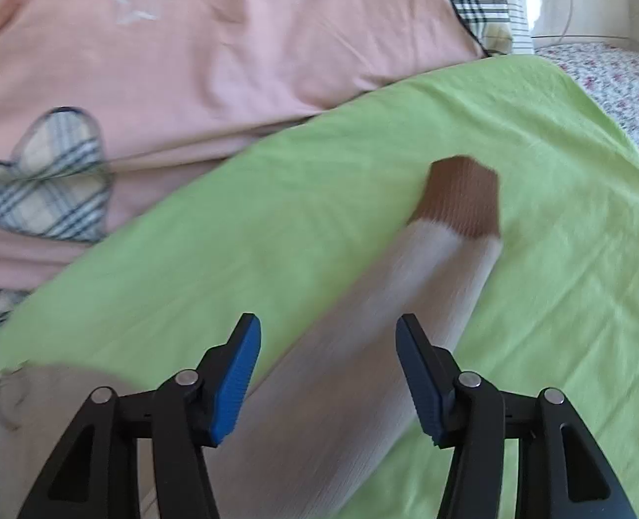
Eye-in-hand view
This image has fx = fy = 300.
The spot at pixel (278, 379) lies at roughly 152 millimetres from the camera.
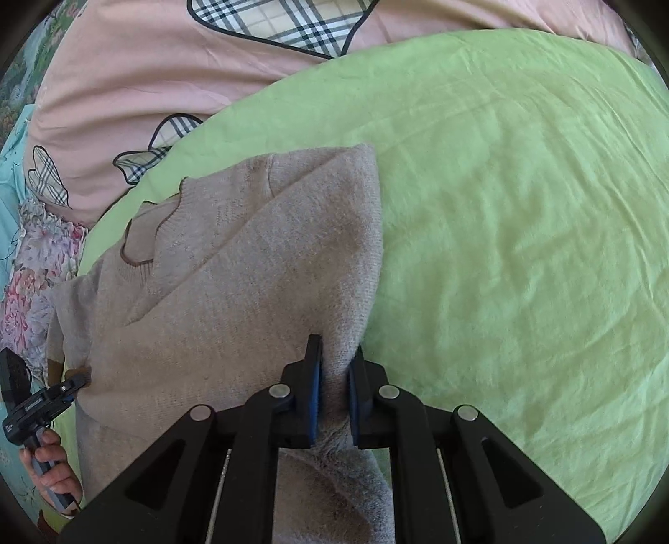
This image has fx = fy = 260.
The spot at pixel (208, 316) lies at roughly 160 millimetres from the camera.
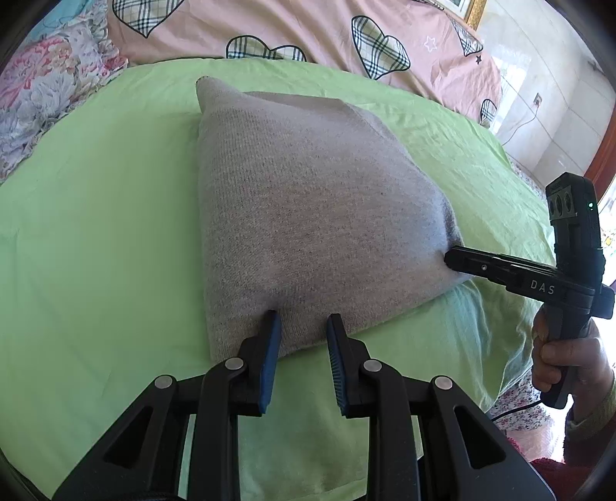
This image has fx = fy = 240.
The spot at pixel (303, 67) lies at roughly 425 millimetres from the camera.
